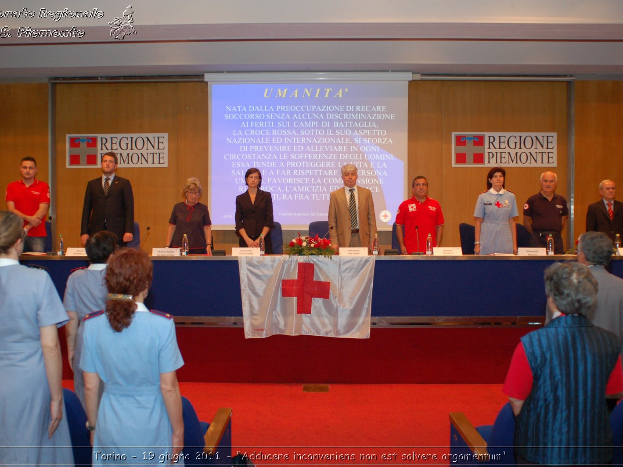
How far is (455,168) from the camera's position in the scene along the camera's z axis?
652 centimetres

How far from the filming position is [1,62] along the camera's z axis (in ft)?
19.7

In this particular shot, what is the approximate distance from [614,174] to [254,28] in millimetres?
5065

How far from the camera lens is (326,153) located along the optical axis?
631 centimetres

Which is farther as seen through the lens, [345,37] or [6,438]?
[345,37]

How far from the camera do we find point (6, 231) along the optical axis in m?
1.68

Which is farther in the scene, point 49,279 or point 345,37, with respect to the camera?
point 345,37

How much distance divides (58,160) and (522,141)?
20.6 feet

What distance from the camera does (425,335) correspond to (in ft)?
12.4

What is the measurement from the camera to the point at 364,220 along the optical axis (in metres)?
4.70

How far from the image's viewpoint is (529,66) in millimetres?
6059

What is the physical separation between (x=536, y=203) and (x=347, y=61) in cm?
276

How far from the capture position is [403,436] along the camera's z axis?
286 centimetres

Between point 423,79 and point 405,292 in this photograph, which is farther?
point 423,79

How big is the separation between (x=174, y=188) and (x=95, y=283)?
4400mm

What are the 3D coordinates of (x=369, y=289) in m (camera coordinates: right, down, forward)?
(0.44, 0.42, 3.68)

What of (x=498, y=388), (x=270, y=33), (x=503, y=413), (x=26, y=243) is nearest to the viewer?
(x=503, y=413)

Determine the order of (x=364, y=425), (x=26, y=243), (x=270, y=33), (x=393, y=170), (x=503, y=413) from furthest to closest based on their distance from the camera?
(x=393, y=170) > (x=270, y=33) > (x=26, y=243) > (x=364, y=425) > (x=503, y=413)

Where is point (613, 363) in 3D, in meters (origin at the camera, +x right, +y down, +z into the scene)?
(0.89, 0.38, 1.44)

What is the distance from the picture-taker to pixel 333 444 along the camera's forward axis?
275cm

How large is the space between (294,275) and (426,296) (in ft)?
3.36

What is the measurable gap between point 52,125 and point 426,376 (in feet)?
18.9

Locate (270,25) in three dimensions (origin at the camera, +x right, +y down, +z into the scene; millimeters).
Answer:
(-446, -2243, 5186)
